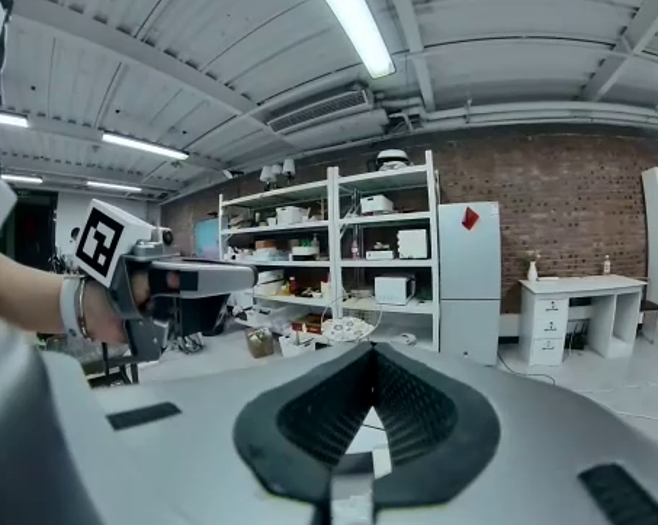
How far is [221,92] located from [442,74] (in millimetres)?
2313

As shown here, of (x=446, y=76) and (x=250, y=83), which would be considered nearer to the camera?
(x=446, y=76)

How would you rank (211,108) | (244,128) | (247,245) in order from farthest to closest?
(247,245), (244,128), (211,108)

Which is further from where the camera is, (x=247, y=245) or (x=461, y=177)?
(x=247, y=245)

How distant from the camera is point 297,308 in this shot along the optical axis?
2.922 m

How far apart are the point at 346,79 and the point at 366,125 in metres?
0.580

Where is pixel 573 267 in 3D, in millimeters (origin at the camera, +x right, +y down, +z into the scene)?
(2588, 139, 1485)

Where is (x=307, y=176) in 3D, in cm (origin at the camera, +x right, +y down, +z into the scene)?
(-35.6, -128.0, 317.4)

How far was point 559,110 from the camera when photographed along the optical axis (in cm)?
112.8

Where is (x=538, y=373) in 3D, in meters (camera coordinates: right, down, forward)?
(1.754, 1.060, 1.300)

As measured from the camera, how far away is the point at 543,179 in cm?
155.8

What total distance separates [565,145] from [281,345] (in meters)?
3.964

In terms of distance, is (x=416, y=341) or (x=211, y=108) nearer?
(x=416, y=341)

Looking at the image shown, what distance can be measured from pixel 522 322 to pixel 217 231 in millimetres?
4541

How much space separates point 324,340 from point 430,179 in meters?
1.995

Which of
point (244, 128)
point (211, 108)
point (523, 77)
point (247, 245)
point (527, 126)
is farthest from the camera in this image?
point (247, 245)

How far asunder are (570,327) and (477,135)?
8.122 feet

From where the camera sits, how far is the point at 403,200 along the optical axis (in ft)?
7.950

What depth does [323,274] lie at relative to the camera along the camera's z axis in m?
2.989

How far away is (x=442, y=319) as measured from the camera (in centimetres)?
178.3

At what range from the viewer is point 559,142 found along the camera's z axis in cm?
137.3

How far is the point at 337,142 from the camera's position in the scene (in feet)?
8.906

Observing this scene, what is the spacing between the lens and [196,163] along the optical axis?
3.751 meters
